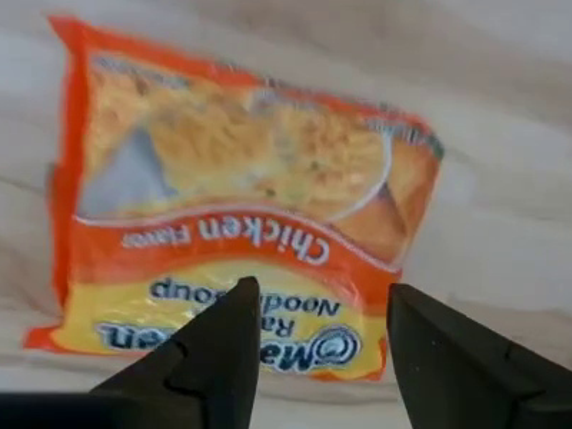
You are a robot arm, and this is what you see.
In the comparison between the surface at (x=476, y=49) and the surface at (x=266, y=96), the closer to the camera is the surface at (x=266, y=96).
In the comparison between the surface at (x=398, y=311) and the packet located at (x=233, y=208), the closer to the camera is the surface at (x=398, y=311).
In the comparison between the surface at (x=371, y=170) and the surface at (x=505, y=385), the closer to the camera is the surface at (x=505, y=385).
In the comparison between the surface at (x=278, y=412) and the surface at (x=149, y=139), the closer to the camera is the surface at (x=149, y=139).
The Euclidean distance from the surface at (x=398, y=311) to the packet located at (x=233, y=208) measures 7.8 cm.
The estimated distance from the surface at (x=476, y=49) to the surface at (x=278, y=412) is 18.3 cm.
